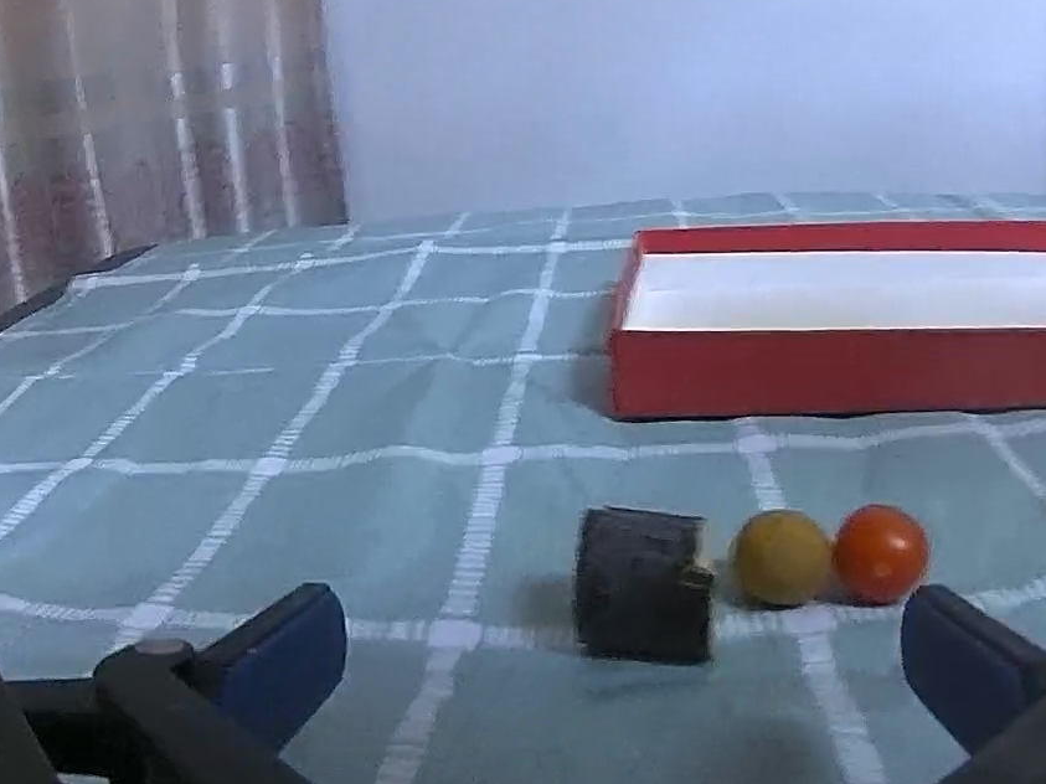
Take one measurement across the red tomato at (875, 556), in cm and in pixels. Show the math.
Actual span ≈ 2.4 cm
Endpoints: (844, 587), (912, 520)
Span in the image = sqrt((912 - 844)^2 + (587 - 520)^2) = 95 px
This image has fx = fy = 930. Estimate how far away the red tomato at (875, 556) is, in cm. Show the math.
Distance from the camera = focal length * actual span / span in the image = 930 * 2.4 / 95 = 23.5 cm
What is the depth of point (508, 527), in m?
0.27
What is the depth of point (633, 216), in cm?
70.9
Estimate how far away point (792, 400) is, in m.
0.34
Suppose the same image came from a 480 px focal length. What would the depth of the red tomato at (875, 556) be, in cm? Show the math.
Distance from the camera = focal length * actual span / span in the image = 480 * 2.4 / 95 = 12.1 cm
